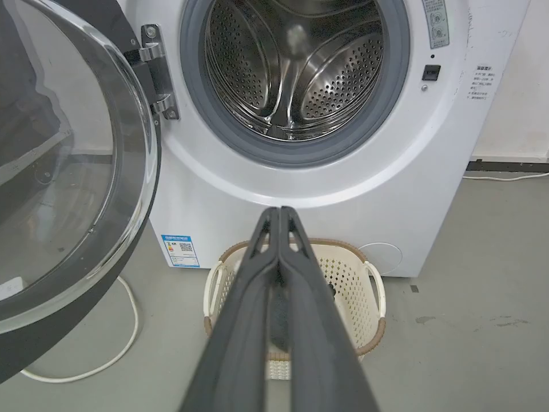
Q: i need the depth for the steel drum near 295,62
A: 0.734 meters.
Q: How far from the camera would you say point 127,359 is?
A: 0.564 meters.
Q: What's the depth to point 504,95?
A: 0.852 meters.
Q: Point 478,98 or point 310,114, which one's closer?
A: Point 478,98.
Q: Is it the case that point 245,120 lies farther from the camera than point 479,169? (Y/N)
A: N.
